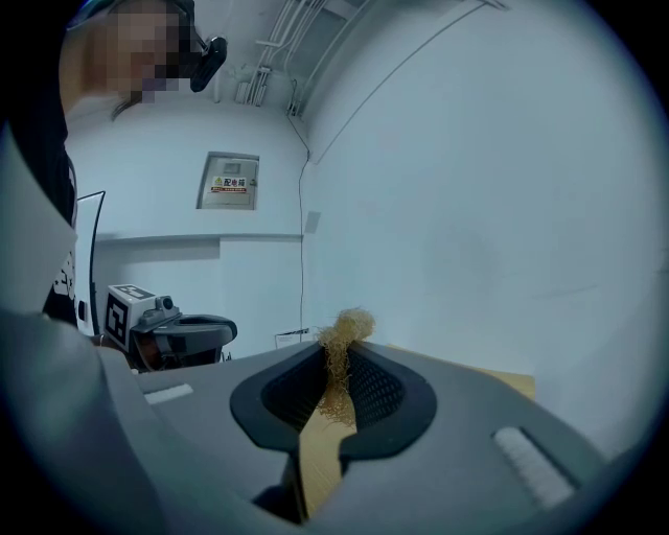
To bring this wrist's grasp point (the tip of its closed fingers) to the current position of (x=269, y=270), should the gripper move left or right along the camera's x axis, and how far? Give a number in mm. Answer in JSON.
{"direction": "left", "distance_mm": 515}

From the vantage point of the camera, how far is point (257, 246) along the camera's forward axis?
1.168 m

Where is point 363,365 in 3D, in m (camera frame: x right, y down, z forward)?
(0.016, 0.059, 0.082)

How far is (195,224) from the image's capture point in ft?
3.046

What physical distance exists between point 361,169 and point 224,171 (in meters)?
1.149

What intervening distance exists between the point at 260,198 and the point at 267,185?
13.6 cm

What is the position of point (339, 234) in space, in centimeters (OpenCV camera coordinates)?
(2.5, -19.0, 103.2)

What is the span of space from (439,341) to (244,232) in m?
1.350

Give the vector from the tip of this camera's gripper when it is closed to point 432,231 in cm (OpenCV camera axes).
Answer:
(36.3, -17.0, 41.7)

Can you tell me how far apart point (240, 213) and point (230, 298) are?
654 millimetres

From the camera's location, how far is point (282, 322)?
1.195 m

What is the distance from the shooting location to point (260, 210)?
3.859ft

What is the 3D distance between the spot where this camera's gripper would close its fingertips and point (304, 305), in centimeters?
125.3

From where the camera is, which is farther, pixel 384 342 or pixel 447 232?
pixel 384 342

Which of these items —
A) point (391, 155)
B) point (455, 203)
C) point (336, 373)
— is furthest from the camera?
point (391, 155)

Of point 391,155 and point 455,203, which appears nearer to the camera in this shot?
point 455,203

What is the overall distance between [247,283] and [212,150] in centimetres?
121.9

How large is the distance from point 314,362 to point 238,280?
4.020ft

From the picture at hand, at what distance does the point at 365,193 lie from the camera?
31.87 inches

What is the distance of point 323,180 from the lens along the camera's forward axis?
118.6 centimetres

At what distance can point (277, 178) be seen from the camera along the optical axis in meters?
1.268

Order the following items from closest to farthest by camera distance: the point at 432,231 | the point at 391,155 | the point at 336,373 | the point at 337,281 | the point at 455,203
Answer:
the point at 336,373 < the point at 455,203 < the point at 432,231 < the point at 391,155 < the point at 337,281

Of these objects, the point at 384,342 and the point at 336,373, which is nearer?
the point at 336,373

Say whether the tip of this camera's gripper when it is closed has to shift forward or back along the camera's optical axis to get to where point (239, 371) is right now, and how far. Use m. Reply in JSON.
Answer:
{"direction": "back", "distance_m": 0.048}

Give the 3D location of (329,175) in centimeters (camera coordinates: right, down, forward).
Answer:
(-4.2, -66.8, 110.5)

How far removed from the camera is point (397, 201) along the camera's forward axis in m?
0.641

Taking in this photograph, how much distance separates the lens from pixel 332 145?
1059 mm
